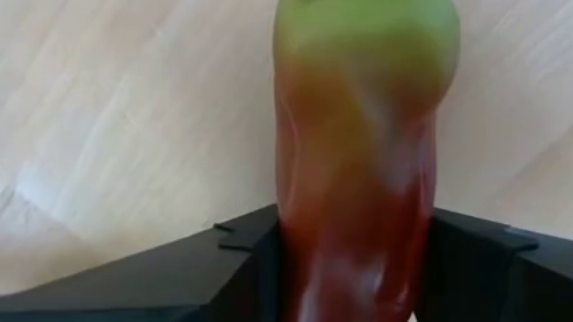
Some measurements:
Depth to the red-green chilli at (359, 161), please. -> around 76 millimeters
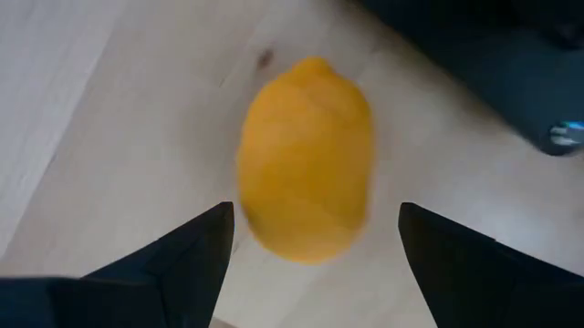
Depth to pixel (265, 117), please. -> around 100 millimeters
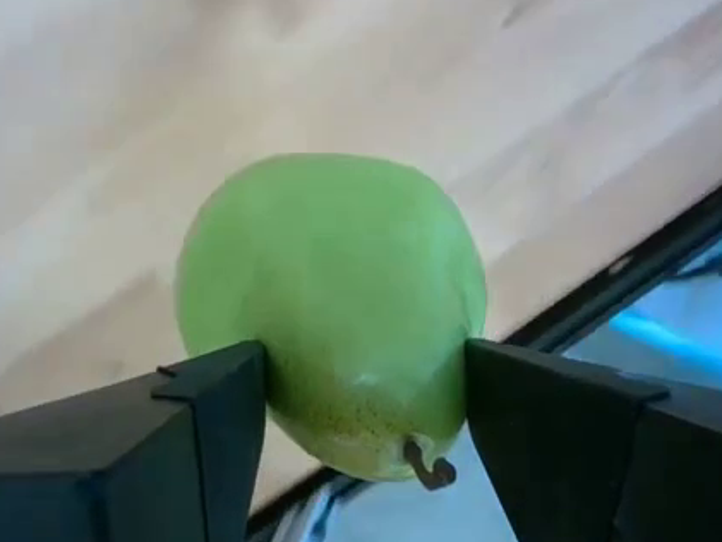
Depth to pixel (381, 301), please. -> around 106 millimeters
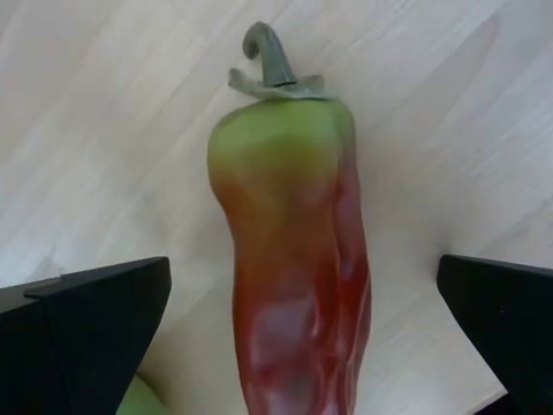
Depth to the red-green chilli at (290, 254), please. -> around 84 millimeters
